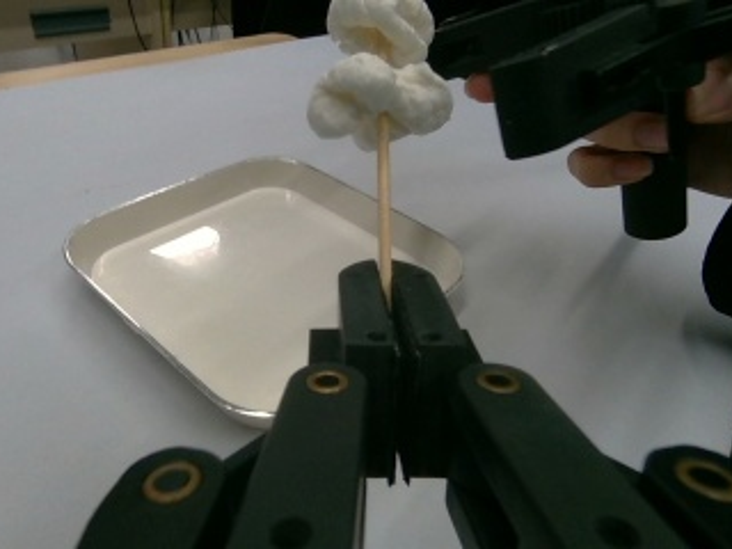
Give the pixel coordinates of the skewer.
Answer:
(383, 181)

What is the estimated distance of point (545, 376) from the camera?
0.222 m

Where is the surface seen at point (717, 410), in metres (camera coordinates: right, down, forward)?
(0.150, 0.058, 0.223)

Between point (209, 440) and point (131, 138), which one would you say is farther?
point (131, 138)

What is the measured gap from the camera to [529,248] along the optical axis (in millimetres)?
305

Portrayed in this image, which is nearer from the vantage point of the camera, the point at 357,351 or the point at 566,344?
the point at 357,351

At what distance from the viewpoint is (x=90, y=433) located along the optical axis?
163mm

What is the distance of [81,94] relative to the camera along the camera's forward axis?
0.382 m

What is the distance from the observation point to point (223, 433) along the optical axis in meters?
0.173

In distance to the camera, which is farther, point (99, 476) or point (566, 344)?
point (566, 344)

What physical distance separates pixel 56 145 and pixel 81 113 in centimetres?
5.9

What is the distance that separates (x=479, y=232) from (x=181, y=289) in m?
0.180

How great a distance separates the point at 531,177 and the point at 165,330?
0.972 ft

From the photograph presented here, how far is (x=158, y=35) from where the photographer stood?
126.4 centimetres

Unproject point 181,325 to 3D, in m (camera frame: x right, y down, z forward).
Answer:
(-0.079, 0.022, 0.206)

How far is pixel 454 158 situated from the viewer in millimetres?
392

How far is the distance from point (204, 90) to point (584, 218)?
1.079ft

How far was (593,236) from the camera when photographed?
12.94 inches
